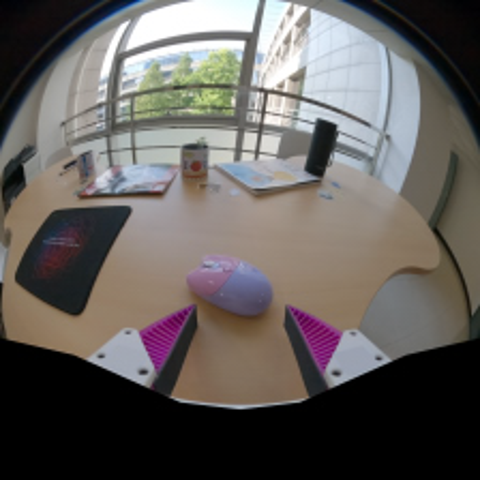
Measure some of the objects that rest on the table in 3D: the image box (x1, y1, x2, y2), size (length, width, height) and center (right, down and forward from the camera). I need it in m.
- pink and purple computer mouse: [186, 255, 272, 317], [0.090, 0.057, 0.035], [-0.011, 0.055, 0.209] m

